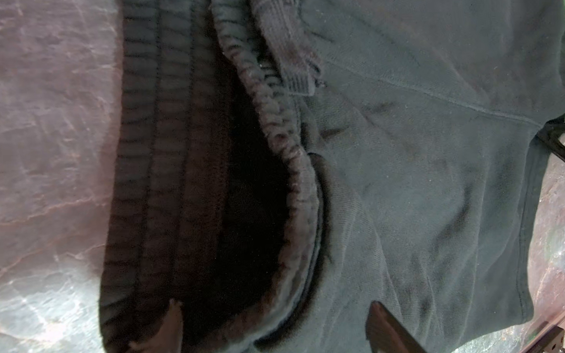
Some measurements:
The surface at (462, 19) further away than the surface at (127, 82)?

yep

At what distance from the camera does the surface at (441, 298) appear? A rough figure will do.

25 cm

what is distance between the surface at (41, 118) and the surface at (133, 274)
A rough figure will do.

7 cm

